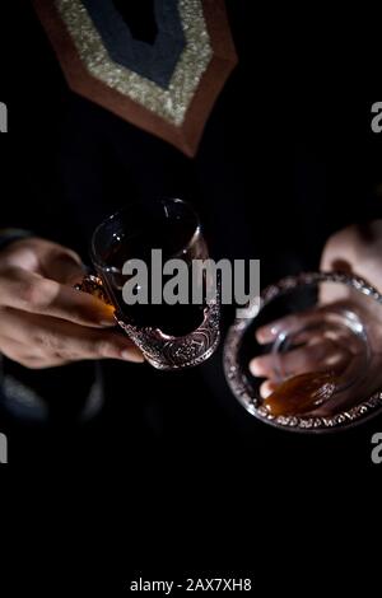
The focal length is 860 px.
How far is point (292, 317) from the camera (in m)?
0.542
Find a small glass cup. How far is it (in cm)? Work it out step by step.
Pixel: (157, 316)
Edges: (133, 204), (185, 367)
Apparent size = √((185 - 133)² + (367 - 204)²) = 171 px
Actual size ≈ 9.3 cm
Depth = focal length · actual size / apparent size = 860 · 9.3 / 171 = 46.8 cm
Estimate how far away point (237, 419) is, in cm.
59.9
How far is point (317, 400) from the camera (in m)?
0.484
